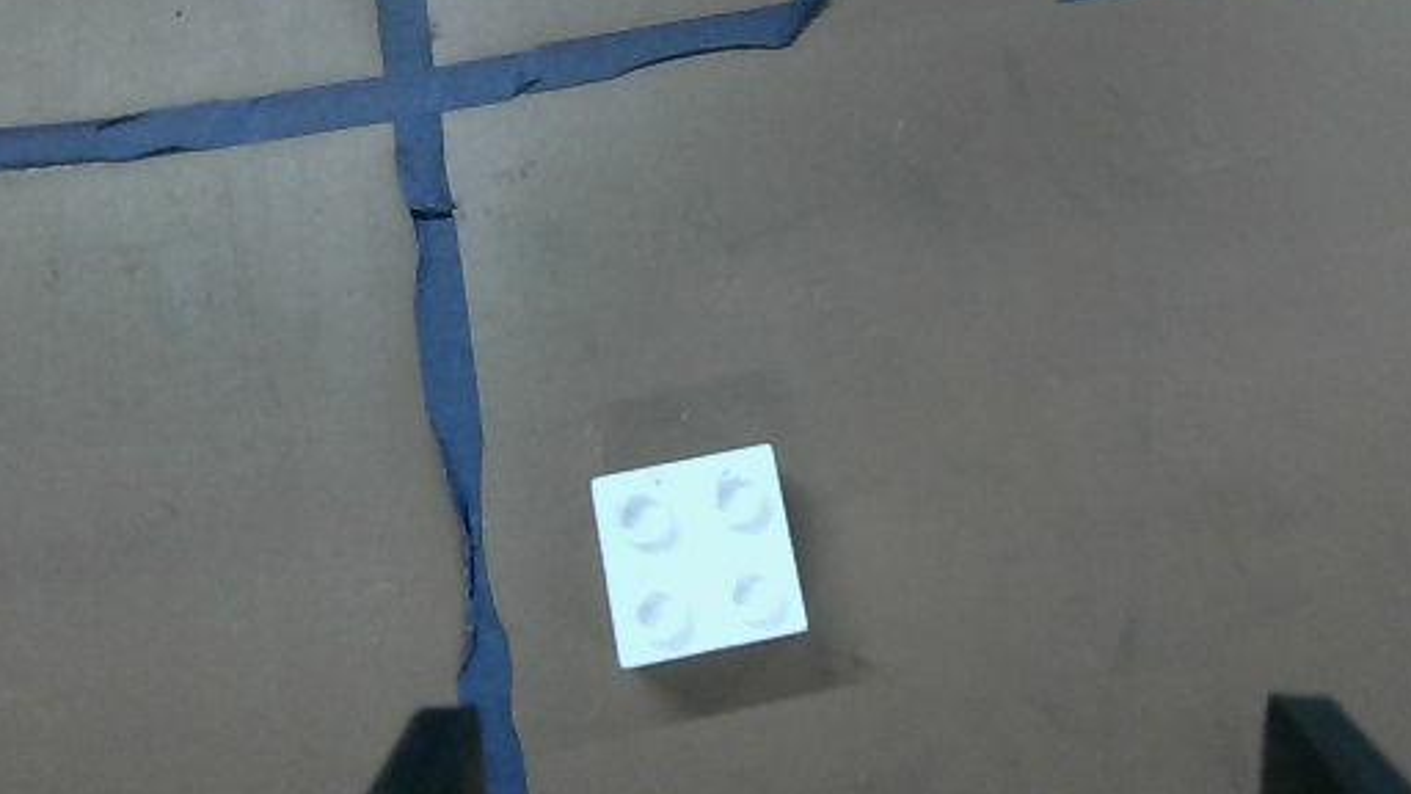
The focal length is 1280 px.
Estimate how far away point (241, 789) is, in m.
0.223
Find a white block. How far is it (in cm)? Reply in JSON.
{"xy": [695, 533], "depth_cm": 21.5}
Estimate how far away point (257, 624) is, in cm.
23.1
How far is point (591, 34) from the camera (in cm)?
26.1
